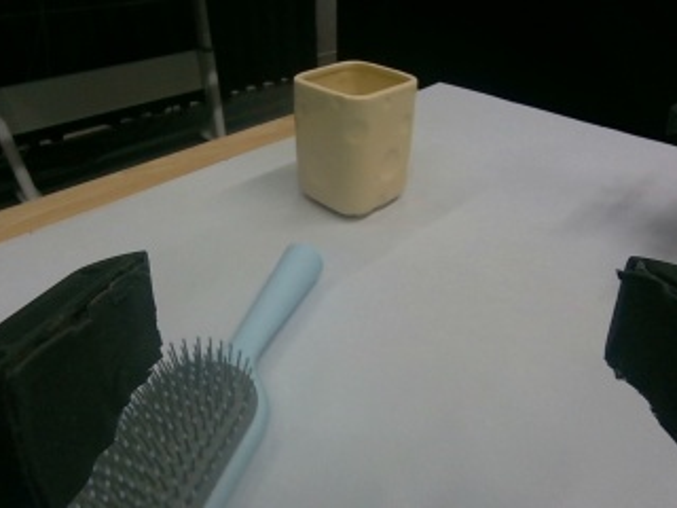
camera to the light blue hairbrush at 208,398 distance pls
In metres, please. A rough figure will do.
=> From where the picture was taken, the light blue hairbrush at 208,398 is about 0.23 metres away.
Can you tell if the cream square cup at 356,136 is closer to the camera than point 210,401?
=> No
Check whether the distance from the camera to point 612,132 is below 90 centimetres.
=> Yes
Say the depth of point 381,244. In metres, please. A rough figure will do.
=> Measured from the camera, point 381,244 is 0.38 metres away.
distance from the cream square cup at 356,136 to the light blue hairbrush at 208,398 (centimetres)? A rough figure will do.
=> Straight-line distance, the cream square cup at 356,136 to the light blue hairbrush at 208,398: 22 centimetres.
